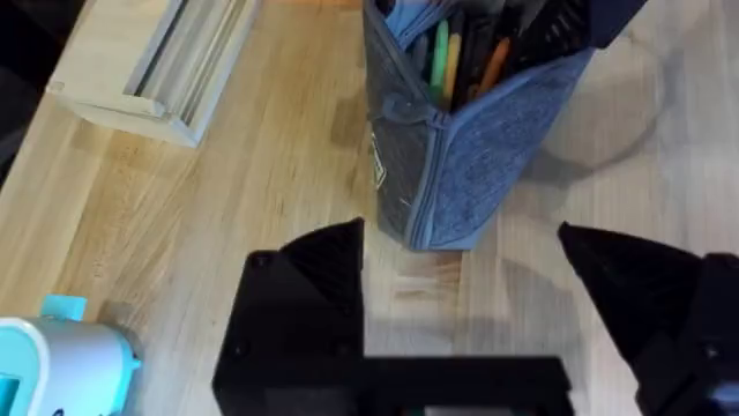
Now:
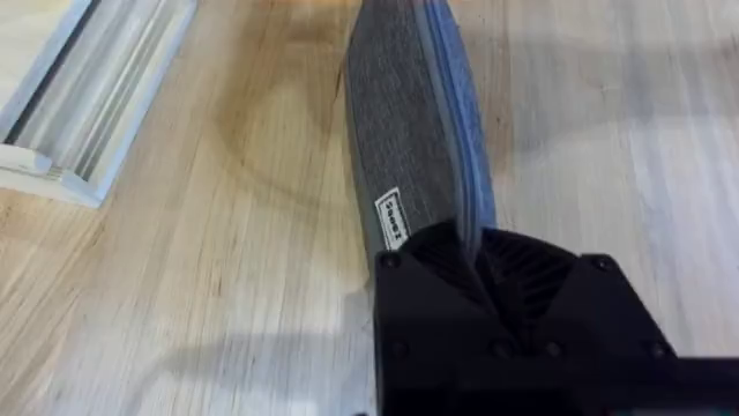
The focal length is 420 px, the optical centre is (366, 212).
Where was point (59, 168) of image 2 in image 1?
[169, 114]
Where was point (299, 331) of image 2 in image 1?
hidden
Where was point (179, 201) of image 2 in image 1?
[253, 143]
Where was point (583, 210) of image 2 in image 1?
[597, 152]
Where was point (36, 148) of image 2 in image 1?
[155, 98]
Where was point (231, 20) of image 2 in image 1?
out of view
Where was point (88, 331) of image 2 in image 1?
[190, 235]
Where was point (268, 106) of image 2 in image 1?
[323, 66]
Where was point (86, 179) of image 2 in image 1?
[187, 124]
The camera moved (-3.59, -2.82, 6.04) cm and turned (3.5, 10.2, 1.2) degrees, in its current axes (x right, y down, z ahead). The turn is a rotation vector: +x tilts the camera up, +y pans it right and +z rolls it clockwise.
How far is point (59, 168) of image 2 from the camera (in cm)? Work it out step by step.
In image 1: (169, 114)
Lens distortion: small
With the camera's turn undone = (169, 114) rotated by (-3.5, -10.2, -1.2) degrees = (70, 137)
Shift in y = 137 − 168 = -31 px
Pixels from centre = 137 − 212 = -75 px
Depth = (focal length × move down − pixels from centre × move ahead) ÷ shift = (420 × (-2.82) − (-75) × 6.04) ÷ (-31) = (-1184.4 − (-453)) ÷ (-31) = -731.4 ÷ (-31) = 23.6 cm
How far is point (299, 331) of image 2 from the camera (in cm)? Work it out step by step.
In image 1: hidden, so can't triangulate
Depth ≈ 26.0 cm
